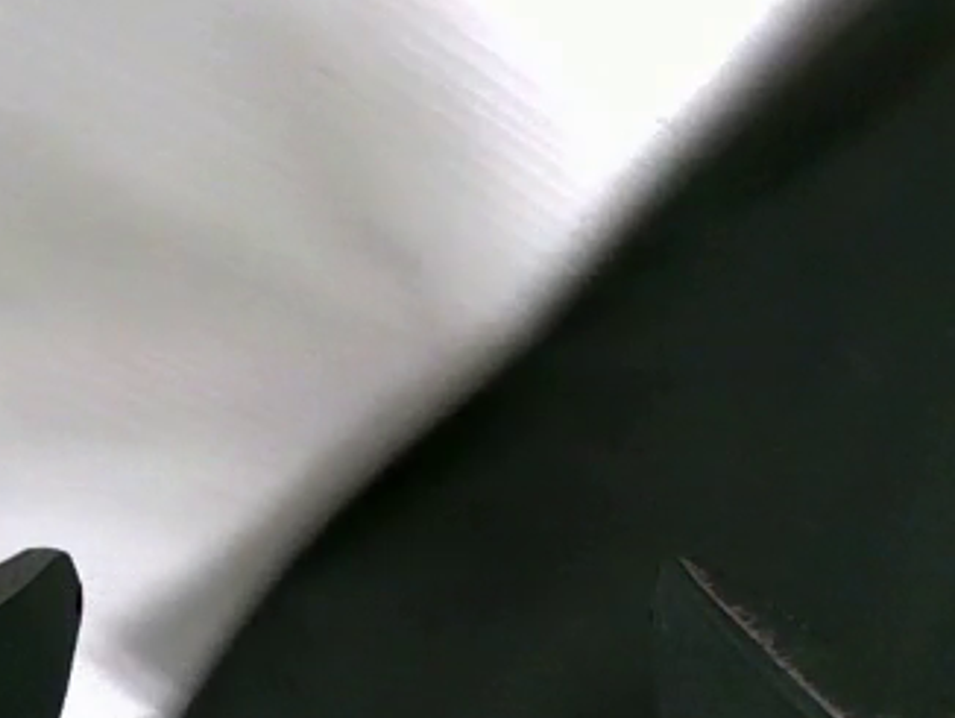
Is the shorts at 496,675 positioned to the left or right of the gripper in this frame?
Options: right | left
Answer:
right
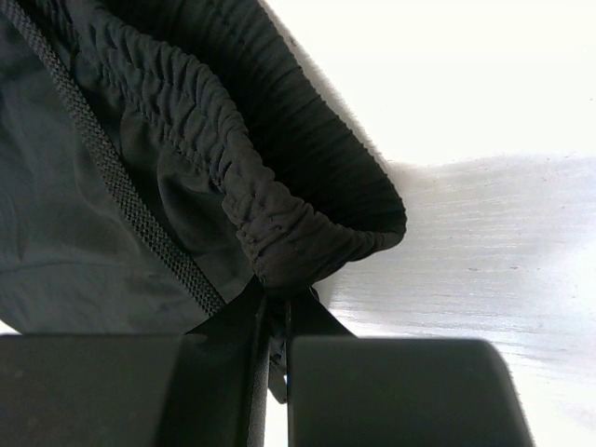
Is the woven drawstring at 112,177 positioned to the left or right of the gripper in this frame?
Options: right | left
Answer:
left
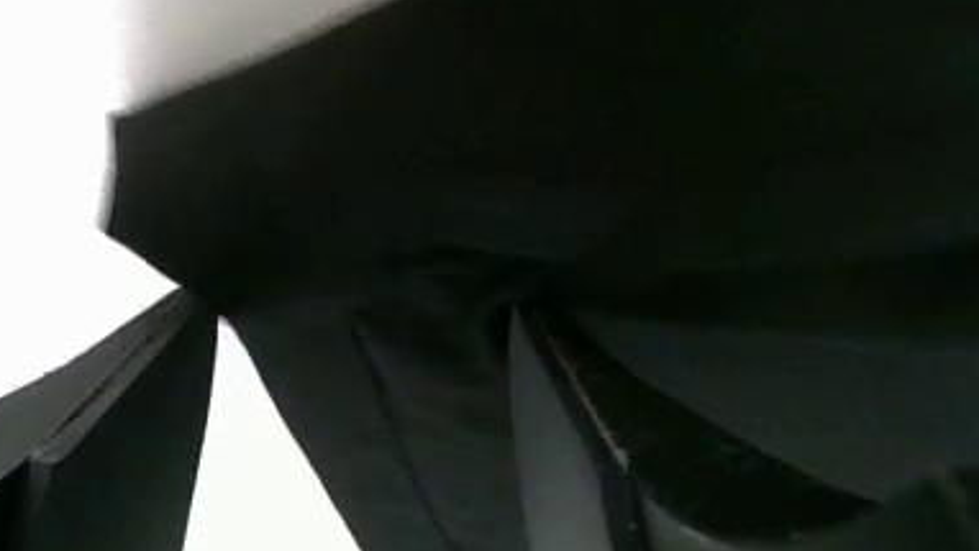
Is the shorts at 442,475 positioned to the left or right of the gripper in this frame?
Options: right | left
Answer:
right
